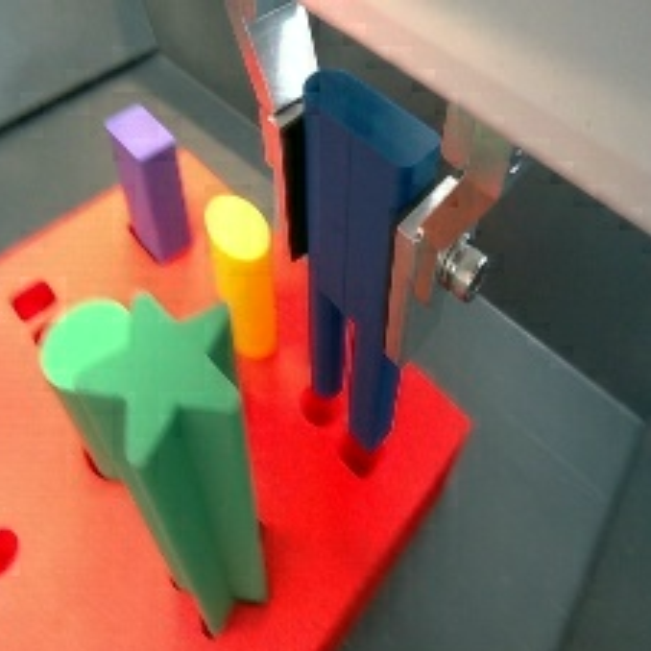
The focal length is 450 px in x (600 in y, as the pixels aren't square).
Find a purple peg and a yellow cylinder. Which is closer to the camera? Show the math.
Purple peg: at (148, 174), depth ≈ 21.6 cm
Yellow cylinder: at (243, 275), depth ≈ 19.0 cm
Compare the depths: 19.0 < 21.6
Closer: yellow cylinder
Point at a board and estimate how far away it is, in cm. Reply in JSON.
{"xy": [321, 548], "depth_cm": 18.3}
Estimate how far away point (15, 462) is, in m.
0.19
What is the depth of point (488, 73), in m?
0.07
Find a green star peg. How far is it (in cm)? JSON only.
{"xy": [154, 433], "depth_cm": 8.8}
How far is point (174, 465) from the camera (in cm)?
9.6
